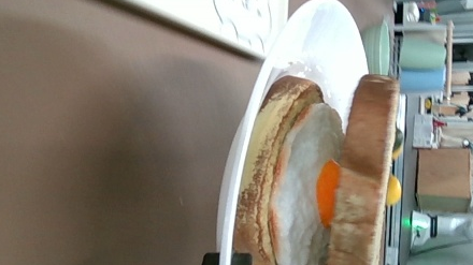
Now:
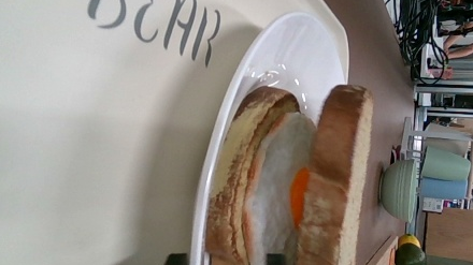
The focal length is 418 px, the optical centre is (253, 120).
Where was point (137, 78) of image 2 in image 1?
out of view
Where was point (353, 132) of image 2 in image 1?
moved
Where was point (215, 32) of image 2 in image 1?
out of view
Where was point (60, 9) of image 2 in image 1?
out of view
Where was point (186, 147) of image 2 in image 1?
out of view
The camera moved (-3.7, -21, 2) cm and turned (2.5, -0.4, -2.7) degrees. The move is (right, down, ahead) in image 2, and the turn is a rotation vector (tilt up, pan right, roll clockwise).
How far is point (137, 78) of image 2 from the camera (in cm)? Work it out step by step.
Same point in image 1: out of view, so can't triangulate
Depth ≈ 15.7 cm
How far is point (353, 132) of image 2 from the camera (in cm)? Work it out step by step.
Same point in image 1: it moved, so can't triangulate
Depth ≈ 18.1 cm
